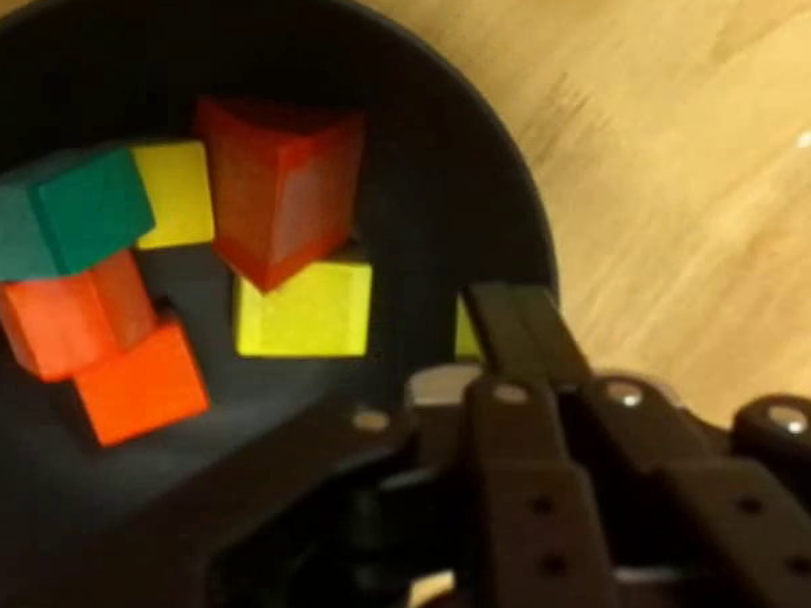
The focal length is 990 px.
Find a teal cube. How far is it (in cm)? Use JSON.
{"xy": [62, 210], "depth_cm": 23.8}
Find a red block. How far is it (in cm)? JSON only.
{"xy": [282, 149], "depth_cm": 23.8}
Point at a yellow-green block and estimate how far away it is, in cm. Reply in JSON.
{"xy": [301, 321], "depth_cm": 27.7}
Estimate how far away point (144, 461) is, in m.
0.297
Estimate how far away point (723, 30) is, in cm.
29.3
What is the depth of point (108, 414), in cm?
28.2
